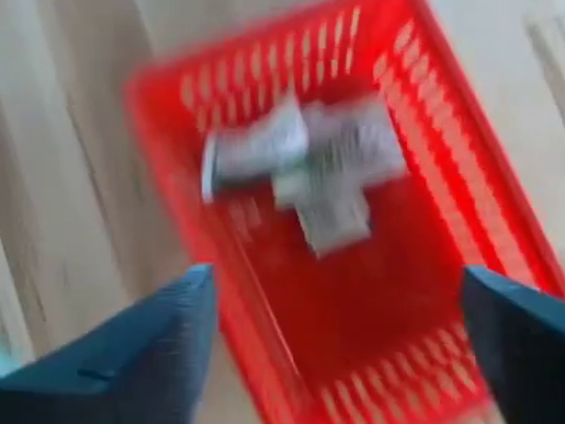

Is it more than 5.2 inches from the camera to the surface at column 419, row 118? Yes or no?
yes

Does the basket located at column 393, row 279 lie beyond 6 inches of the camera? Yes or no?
yes

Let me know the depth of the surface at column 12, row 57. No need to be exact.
9 inches

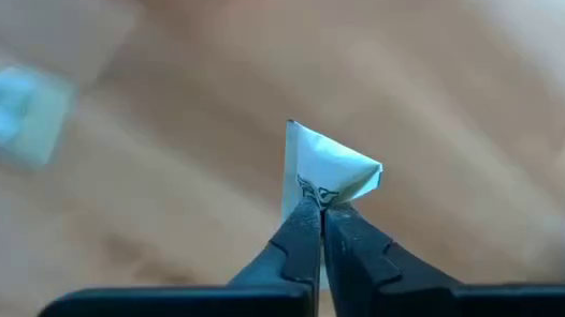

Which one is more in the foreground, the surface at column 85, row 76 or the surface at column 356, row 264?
the surface at column 356, row 264

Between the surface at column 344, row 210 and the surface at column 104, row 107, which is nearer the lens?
the surface at column 344, row 210

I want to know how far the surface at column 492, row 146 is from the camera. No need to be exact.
8 inches

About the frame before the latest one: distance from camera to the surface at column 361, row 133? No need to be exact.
8 inches

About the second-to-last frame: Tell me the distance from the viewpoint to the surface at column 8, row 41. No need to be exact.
9 inches

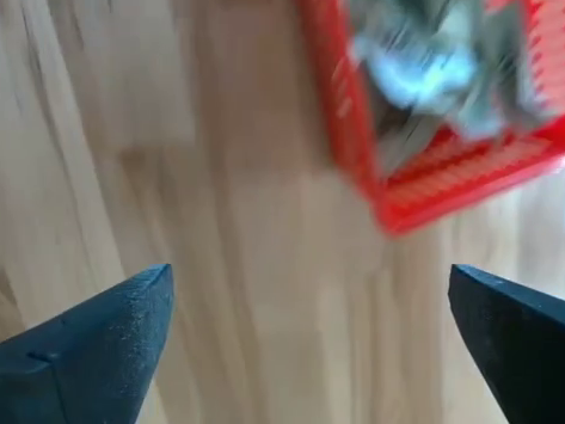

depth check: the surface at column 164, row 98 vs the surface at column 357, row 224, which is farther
the surface at column 357, row 224

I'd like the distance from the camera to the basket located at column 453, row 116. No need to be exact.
7 inches

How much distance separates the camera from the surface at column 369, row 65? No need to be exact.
7 inches

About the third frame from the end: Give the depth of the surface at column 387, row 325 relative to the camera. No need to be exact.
8 inches

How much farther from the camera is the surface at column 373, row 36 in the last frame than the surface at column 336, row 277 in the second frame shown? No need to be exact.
3 inches

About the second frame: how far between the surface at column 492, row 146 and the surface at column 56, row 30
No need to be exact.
9 inches

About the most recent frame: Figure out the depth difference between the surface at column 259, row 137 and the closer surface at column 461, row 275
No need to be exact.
3 inches

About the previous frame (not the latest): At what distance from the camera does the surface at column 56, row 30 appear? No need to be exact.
6 inches

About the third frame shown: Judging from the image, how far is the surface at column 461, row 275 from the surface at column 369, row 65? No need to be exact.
4 inches

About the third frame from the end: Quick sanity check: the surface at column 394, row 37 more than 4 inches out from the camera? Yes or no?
yes

